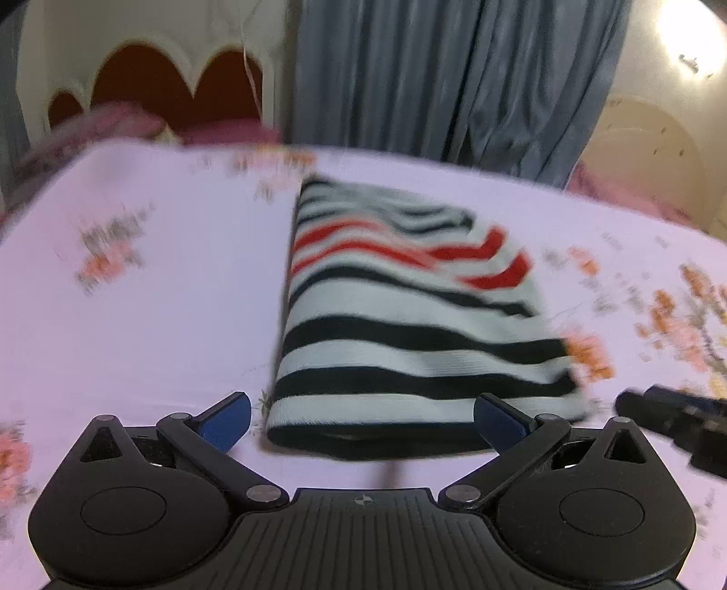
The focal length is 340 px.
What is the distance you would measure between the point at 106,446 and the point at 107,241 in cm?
27.6

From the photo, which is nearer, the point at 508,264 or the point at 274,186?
the point at 508,264

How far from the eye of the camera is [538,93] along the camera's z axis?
3.542 ft

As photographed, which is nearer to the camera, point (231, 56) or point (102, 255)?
point (102, 255)

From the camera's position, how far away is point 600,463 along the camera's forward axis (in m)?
0.06

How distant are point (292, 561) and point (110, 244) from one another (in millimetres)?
330

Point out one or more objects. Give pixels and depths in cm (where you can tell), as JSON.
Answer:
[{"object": "folded striped shirt", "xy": [409, 318]}, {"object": "floral bedsheet", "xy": [159, 295], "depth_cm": 22.8}]

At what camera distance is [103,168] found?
0.33 meters

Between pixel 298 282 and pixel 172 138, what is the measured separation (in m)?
1.35

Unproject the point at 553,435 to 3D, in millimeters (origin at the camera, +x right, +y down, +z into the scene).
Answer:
(54, 35, 81)

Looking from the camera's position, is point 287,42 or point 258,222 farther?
point 287,42

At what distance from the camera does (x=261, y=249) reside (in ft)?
0.93

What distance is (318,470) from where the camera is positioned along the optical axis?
165 mm

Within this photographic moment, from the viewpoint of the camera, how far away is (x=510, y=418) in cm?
10.7

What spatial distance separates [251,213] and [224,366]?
0.597 ft

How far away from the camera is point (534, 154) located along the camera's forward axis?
1325 mm

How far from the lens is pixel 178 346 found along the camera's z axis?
0.661ft

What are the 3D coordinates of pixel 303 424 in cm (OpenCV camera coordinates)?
(-3.0, 5.6, 16.4)
